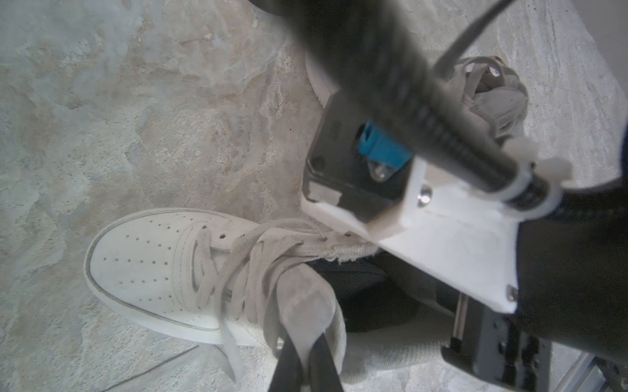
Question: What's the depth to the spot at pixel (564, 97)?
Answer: 34.0 centimetres

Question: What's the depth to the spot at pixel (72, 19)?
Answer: 19.7 centimetres

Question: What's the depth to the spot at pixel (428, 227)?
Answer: 7.4 centimetres

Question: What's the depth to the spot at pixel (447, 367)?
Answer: 23.6 centimetres

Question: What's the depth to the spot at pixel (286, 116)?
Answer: 23.1 centimetres

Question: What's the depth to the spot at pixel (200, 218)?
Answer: 18.5 centimetres

